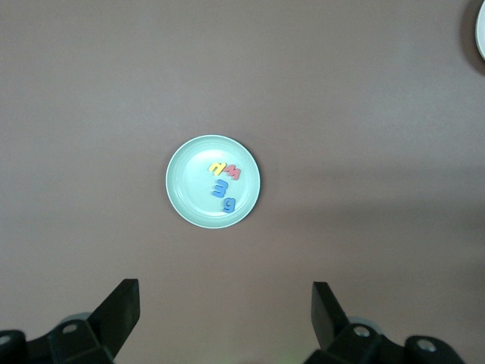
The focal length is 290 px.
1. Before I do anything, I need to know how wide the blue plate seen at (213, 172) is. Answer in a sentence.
The width across the blue plate seen at (213, 172) works out to 0.197 m.
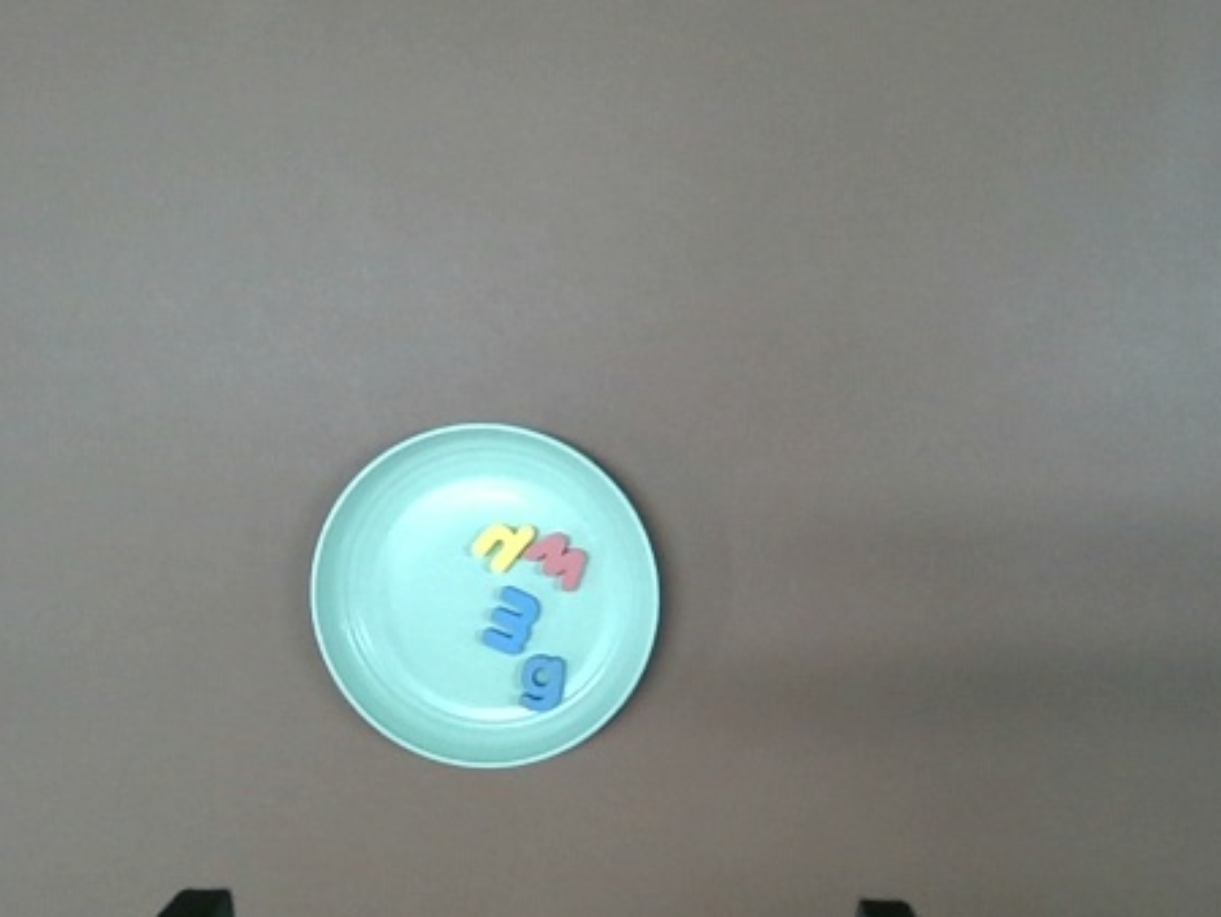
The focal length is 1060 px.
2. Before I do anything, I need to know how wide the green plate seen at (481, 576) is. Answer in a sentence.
The width across the green plate seen at (481, 576) works out to 0.197 m.
